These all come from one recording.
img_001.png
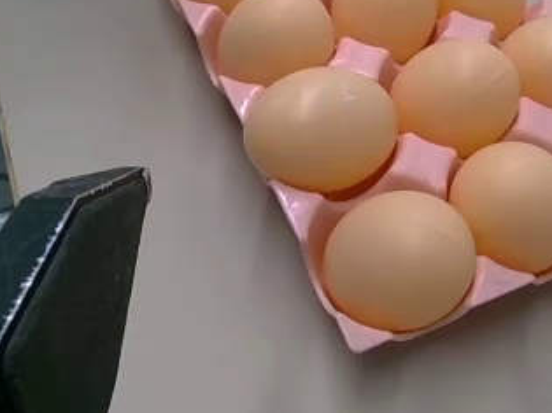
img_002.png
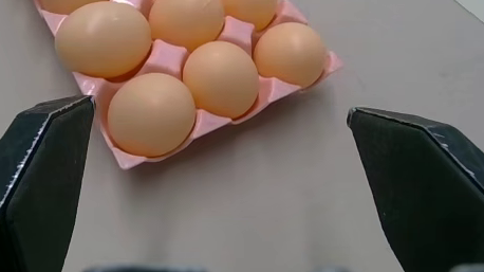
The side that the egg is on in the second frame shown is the left.
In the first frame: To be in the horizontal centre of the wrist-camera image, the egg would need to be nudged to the left.
